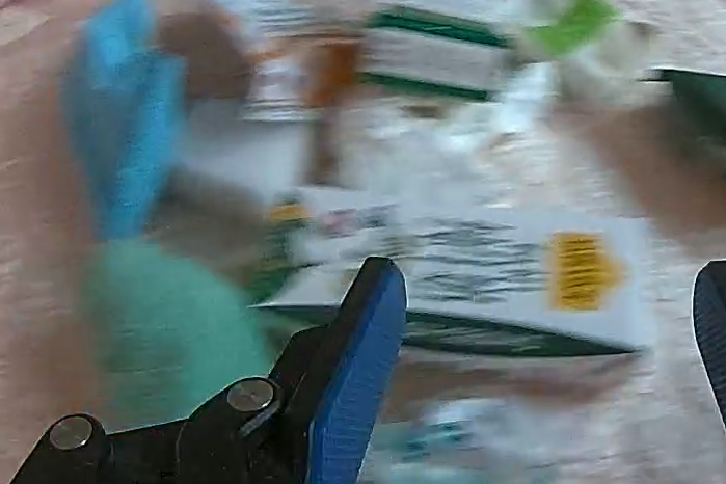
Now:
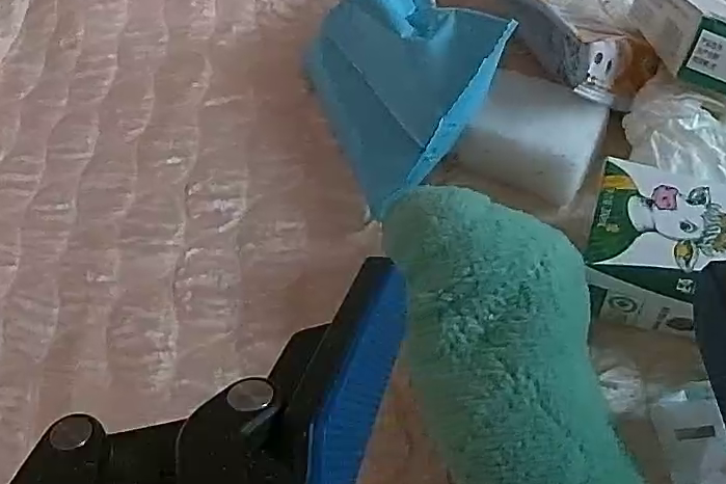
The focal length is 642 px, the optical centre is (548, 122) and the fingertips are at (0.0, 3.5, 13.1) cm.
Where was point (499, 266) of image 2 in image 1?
[152, 319]
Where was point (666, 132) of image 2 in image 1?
[357, 145]
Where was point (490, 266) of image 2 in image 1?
[144, 320]
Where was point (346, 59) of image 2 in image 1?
[83, 112]
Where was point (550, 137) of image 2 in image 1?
[241, 167]
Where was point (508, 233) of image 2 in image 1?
[160, 284]
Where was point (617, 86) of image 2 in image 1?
[321, 99]
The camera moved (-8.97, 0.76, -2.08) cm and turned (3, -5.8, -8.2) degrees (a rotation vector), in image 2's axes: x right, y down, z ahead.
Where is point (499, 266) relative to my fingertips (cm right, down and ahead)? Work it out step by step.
Same point in image 1: (152, 319)
Lens distortion: too large to triangulate
Depth by eye ≈ 17.5 cm
Right of the camera = (x − centre x) × depth ÷ focal length = (499 − 548) × 17.5 ÷ 642 = -1.3 cm
Down from the camera = (y − centre y) × depth ÷ focal length = (266 − 122) × 17.5 ÷ 642 = 3.9 cm
Offset = (right, down, depth) − fingertips = (-1.3, 3.9, 17.5) − (0.0, 3.5, 13.1) = (-1.3, 0.4, 4.4) cm
Is that point where the fingertips would close? no
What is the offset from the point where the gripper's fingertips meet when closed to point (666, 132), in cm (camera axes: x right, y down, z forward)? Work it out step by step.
Same point in image 1: (357, 145)
Lens distortion: small
Without the rotation = (357, 145) rotated by (-3, 5.8, 8.2) degrees = (422, 155)
Shift in x = 422 − 666 = -244 px
Pixels from centre = 422 − 548 = -126 px
Depth = (focal length × move right − pixels from centre × move ahead) ÷ shift = (642 × (-8.97) − (-126) × (-2.08)) ÷ (-244) = (-5758.74 − 262.08) ÷ (-244) = -6020.82 ÷ (-244) = 24.7 cm
Right of the camera = (x − centre x) × depth ÷ focal length = (666 − 548) × 24.7 ÷ 642 = 4.5 cm
Down from the camera = (y − centre y) × depth ÷ focal length = (132 − 122) × 24.7 ÷ 642 = 0.4 cm
Offset = (right, down, depth) − fingertips = (4.5, 0.4, 24.7) − (0.0, 3.5, 13.1) = (4.5, -3.1, 11.6) cm
Is that point where the fingertips would close? no
